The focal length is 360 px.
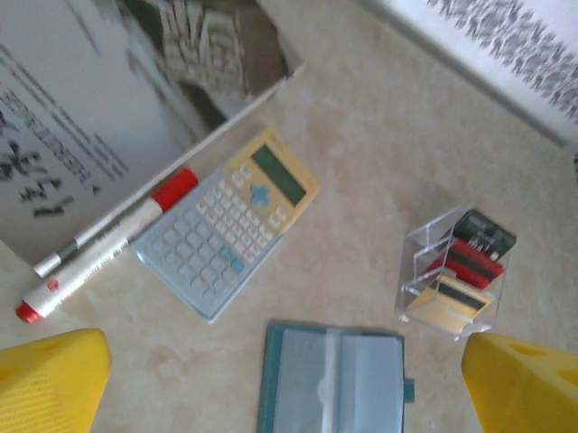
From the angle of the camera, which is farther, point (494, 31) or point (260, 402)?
point (494, 31)

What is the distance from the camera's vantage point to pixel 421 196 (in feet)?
1.439

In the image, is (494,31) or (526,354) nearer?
(526,354)

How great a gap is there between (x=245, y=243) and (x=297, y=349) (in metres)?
0.102

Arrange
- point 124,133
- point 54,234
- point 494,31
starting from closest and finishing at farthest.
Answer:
point 54,234 < point 124,133 < point 494,31

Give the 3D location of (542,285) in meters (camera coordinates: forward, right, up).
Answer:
(0.548, 0.404, -0.103)

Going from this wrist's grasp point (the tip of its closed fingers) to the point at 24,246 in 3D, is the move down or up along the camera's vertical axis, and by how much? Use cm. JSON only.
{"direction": "up", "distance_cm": 1.9}

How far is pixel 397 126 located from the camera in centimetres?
44.3

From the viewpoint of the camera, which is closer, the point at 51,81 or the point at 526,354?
the point at 526,354

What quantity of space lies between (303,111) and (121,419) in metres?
0.308

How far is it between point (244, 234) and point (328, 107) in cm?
18.7

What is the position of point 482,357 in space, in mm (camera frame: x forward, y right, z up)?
(86, 49, -34)

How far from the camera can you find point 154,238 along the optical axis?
0.822 ft

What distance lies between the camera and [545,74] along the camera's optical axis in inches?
22.21

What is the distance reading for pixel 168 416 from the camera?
24.6cm

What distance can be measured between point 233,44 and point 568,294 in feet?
2.142

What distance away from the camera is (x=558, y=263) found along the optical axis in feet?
1.938

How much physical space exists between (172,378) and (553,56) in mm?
667

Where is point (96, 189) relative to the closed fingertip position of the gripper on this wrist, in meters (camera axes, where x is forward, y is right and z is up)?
(0.123, -0.115, 0.052)

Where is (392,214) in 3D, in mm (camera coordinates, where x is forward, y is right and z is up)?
(405, 125, 6)

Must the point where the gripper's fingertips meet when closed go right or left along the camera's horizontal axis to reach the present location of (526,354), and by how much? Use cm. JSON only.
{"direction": "right", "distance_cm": 5.2}

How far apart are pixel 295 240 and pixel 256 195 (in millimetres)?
61

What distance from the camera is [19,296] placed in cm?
21.7

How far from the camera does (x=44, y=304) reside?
0.688ft

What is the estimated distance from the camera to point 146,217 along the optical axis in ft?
0.825

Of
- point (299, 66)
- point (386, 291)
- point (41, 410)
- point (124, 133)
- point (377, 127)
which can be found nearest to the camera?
point (41, 410)

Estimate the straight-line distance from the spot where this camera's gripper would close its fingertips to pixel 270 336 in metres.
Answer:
0.211
